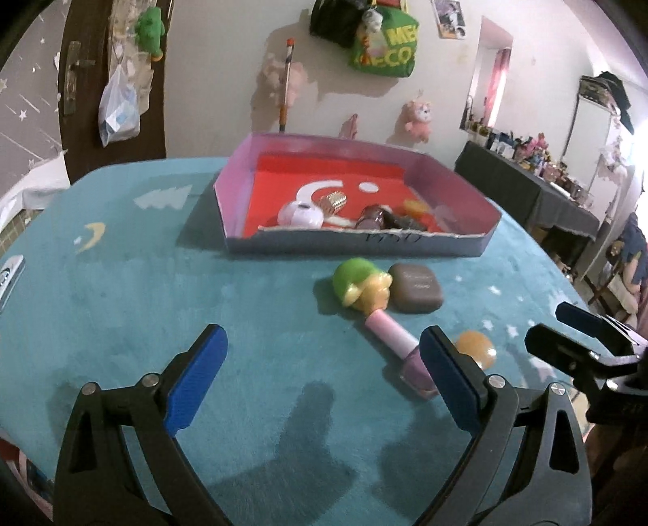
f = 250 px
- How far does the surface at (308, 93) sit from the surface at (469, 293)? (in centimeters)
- Roughly 124.8 centimeters.
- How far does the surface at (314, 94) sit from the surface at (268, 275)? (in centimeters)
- Roughly 122.5 centimeters.
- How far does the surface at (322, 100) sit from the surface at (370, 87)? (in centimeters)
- Roughly 26.8 centimeters.
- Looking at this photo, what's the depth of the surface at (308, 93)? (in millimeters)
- Roughly 1080 millimeters.
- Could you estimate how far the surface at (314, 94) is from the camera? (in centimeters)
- Roughly 108.6 centimeters.
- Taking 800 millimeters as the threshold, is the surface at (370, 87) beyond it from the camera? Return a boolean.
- True
